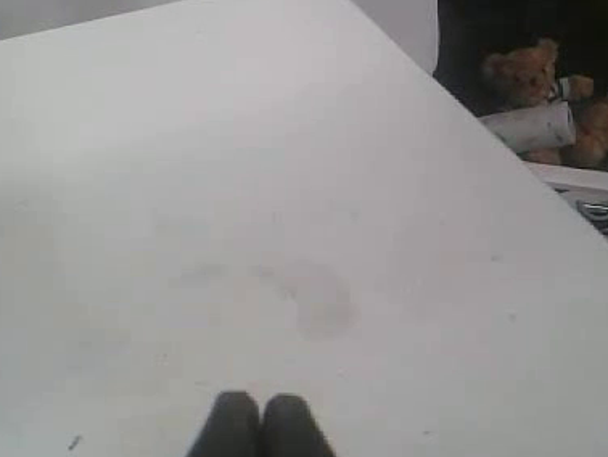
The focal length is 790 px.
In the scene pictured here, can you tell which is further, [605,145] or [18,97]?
[605,145]

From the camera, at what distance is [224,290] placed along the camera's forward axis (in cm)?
38.5

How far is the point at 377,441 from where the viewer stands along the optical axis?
0.310 meters

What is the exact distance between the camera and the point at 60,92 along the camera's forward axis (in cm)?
56.3

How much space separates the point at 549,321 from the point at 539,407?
4.9 centimetres

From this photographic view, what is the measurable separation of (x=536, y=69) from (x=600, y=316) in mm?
1274

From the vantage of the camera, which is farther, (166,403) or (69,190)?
(69,190)

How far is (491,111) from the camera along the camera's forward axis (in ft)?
5.106

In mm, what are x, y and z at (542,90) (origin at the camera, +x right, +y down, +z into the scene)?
(453, -261, 1550)

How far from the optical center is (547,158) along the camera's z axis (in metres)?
1.524

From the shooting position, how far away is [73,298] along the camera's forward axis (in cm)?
38.8

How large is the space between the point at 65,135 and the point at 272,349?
245 millimetres

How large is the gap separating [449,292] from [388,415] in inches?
3.05

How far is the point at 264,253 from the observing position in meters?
0.405

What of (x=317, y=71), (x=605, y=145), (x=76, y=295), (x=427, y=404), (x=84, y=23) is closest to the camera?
(x=427, y=404)

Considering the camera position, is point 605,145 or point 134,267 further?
point 605,145

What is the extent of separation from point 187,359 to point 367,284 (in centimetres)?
9.3

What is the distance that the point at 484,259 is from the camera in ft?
1.273

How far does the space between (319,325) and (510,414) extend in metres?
0.091

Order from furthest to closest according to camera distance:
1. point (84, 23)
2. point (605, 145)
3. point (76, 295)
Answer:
1. point (605, 145)
2. point (84, 23)
3. point (76, 295)

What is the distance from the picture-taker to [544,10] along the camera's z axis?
1.835 metres

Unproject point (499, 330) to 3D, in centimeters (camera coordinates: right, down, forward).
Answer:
(8.5, 4.5, 35.1)

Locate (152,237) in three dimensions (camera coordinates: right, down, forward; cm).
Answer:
(-8.2, 0.5, 42.3)
